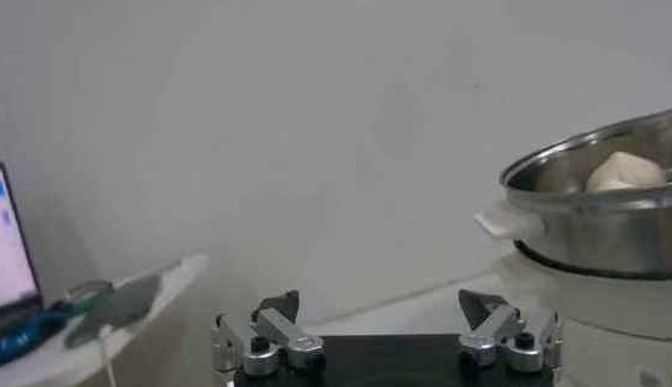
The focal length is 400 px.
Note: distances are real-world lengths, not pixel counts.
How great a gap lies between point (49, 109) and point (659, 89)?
3.381 ft

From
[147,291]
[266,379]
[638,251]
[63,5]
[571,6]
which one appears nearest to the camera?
[266,379]

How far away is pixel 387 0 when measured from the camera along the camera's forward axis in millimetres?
646

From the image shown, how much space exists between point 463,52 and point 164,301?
1.878 feet

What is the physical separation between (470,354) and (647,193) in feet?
0.698

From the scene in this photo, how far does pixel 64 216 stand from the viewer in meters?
0.753

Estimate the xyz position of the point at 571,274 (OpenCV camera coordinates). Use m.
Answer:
(0.200, 0.069, 0.326)

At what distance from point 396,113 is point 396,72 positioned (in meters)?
0.067

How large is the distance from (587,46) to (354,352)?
2.252 ft

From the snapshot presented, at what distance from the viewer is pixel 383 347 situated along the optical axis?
166mm

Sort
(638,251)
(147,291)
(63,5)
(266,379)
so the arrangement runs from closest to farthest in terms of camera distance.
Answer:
(266,379), (638,251), (147,291), (63,5)

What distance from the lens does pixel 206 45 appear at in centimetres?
68.0

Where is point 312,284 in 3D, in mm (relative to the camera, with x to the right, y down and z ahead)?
(-43, 169, 744)

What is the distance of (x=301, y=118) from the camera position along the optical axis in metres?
0.690

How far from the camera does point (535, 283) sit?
0.356 metres

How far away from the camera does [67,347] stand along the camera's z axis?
0.399 meters

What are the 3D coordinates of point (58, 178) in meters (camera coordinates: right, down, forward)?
(-0.498, -0.026, 0.741)

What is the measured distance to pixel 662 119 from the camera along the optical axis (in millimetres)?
460

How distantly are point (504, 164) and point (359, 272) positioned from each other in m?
0.319

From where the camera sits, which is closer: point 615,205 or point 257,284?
point 615,205

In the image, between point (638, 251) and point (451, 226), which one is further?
point (451, 226)

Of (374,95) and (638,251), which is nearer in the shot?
(638,251)

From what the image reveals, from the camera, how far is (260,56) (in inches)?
26.64
